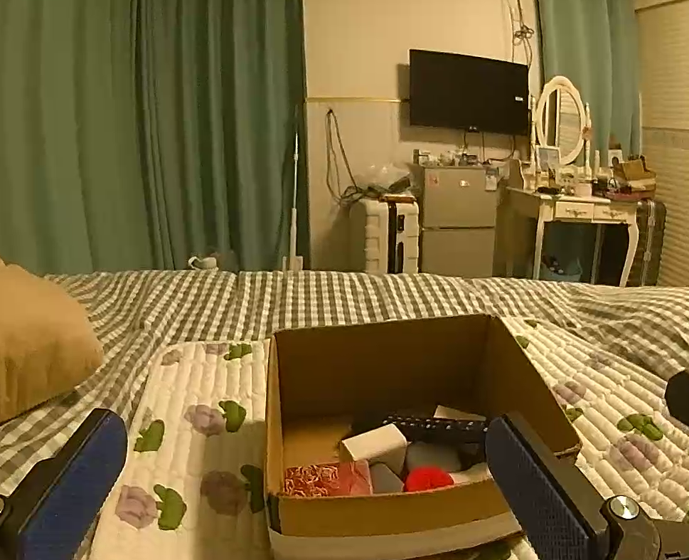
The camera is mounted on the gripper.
Can the camera see the black remote right now?
yes
Do you have the open cardboard box in sight?
yes
Camera distance of the spot at (109, 308) in cm? Tell me briefly.
60.5 cm.
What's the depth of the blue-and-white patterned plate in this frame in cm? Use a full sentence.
No blue-and-white patterned plate in view, so I can't say.
Point to the red patterned packet.
(322, 478)
Find a white box and give the pixel.
(373, 442)
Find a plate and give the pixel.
I don't see any plate in this image.
